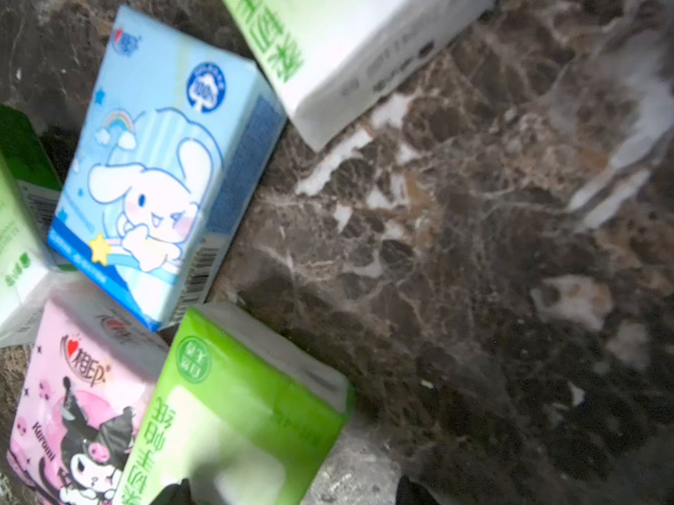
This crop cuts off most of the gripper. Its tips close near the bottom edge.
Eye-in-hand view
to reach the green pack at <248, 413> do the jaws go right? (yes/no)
no
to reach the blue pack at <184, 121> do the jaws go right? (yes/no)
no
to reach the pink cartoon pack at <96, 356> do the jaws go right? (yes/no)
no
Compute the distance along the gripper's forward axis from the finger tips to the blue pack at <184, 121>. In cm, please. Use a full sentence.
Depth-wise, along the approach, the blue pack at <184, 121> lies in front of the fingers by 4 centimetres.
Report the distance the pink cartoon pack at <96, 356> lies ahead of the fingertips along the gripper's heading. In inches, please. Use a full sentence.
To be level with the pink cartoon pack at <96, 356>, the gripper must still advance 1 inch.
